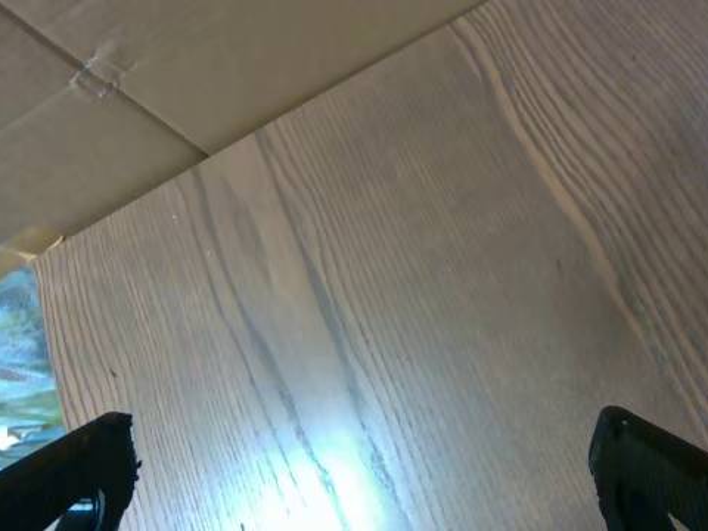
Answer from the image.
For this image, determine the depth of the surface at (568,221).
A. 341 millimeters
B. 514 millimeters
A. 341 millimeters
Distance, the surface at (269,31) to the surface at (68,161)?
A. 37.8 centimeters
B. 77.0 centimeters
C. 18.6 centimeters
C. 18.6 centimeters
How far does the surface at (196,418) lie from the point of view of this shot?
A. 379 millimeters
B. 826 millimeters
A. 379 millimeters
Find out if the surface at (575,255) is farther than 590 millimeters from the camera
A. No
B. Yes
A. No
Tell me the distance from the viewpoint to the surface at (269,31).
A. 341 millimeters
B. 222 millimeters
A. 341 millimeters
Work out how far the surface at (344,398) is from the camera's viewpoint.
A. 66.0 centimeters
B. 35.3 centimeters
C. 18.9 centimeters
B. 35.3 centimeters
